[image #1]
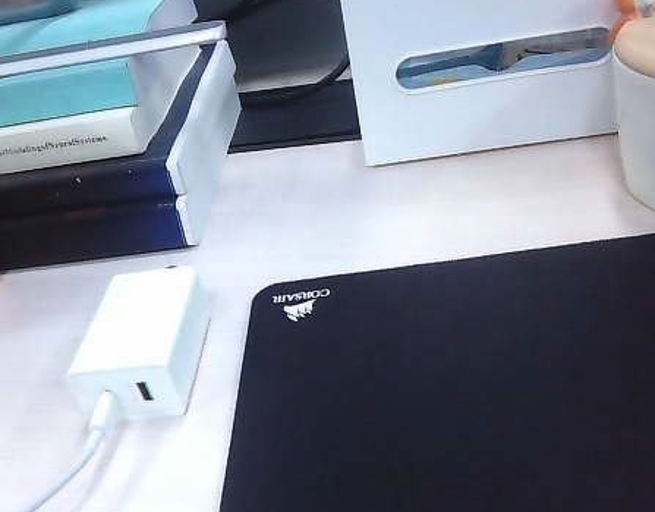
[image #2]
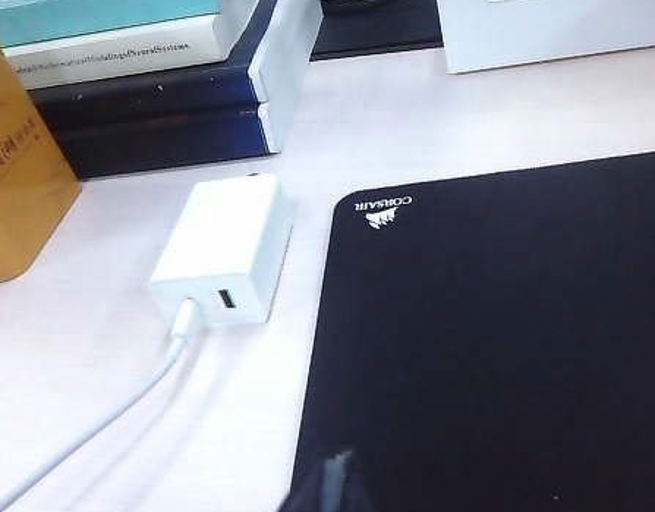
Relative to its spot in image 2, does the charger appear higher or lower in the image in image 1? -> lower
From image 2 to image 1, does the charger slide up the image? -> no
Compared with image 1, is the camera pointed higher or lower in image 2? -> lower
